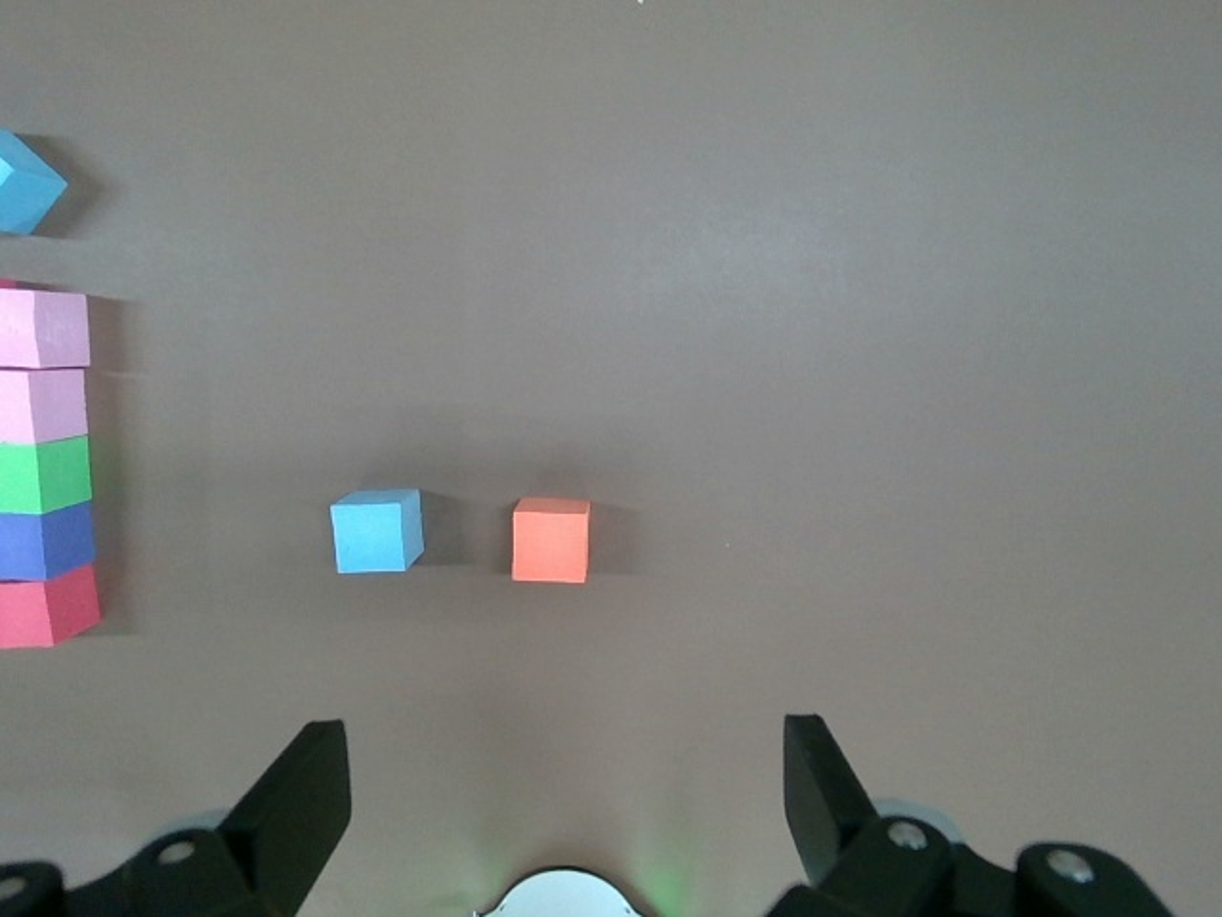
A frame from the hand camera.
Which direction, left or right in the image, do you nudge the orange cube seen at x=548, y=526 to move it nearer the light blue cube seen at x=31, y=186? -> Left.
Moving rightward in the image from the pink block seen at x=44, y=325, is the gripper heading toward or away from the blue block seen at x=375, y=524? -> Toward.
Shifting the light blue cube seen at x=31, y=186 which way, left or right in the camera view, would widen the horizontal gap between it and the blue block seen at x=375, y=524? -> Left.
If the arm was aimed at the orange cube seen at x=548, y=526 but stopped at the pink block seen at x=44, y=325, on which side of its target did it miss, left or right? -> Left.
